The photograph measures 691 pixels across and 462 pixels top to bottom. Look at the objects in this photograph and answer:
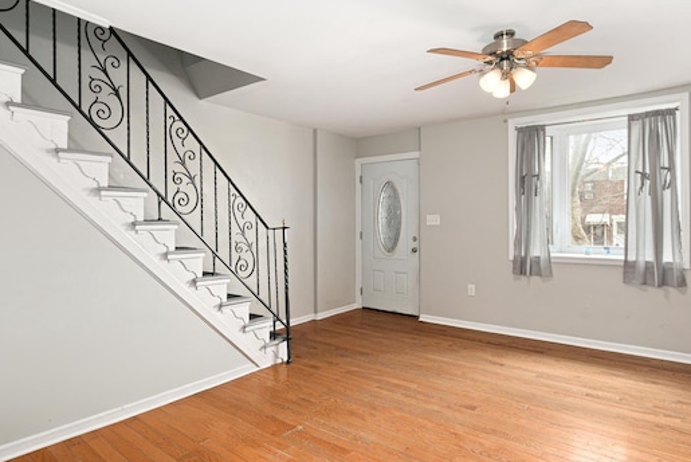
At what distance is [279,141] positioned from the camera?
5142 mm

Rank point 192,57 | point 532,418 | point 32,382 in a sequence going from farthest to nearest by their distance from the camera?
point 192,57
point 532,418
point 32,382

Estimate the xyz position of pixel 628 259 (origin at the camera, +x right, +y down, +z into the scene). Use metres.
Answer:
(2.69, 0.27, 4.17)

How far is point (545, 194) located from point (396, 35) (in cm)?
277

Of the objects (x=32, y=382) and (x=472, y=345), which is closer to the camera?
(x=32, y=382)

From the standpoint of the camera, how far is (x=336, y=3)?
237 cm

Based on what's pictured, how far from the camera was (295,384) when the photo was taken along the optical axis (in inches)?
133

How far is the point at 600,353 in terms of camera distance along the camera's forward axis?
13.9 ft

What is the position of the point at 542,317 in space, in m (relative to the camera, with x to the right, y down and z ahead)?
(2.12, 0.93, 4.68)

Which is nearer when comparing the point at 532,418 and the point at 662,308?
the point at 532,418

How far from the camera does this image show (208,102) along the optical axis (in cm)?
437

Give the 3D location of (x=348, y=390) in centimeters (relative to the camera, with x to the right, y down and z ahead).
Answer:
(2, 123, 329)

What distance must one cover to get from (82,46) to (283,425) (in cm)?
349

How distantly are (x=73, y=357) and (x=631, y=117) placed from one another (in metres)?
5.02

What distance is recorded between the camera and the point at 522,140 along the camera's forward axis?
4.70m

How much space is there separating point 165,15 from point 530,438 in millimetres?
3361

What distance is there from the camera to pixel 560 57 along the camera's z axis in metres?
2.47

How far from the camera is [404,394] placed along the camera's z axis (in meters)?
3.22

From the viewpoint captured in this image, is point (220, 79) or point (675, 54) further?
point (220, 79)

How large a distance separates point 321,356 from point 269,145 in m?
2.51

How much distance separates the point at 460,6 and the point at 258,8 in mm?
1162

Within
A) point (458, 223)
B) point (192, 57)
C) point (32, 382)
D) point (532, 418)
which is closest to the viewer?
point (32, 382)

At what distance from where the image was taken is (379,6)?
7.89 ft
